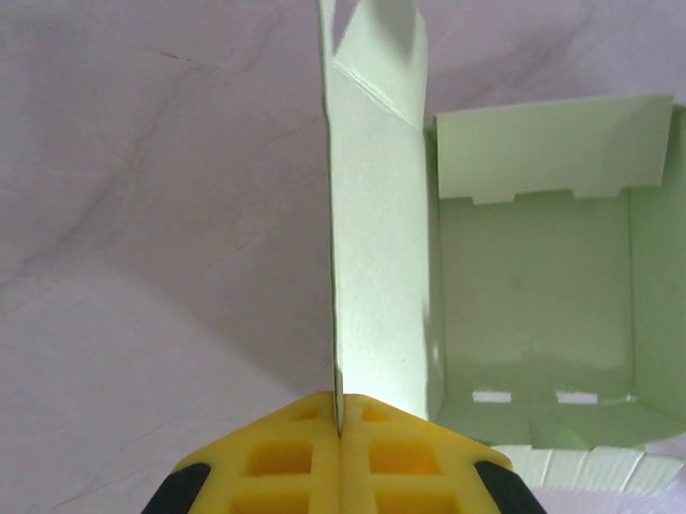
The scene depth at the point at (x=72, y=455) is 0.208 m.
The scene depth at the point at (x=319, y=137) is 0.245 m.
The scene depth at the point at (x=212, y=426) is 0.221 m.
The scene depth at the point at (x=72, y=120) is 0.222 m.
The scene depth at the point at (x=433, y=189) is 0.216 m.
The scene depth at the point at (x=157, y=112) is 0.230 m.
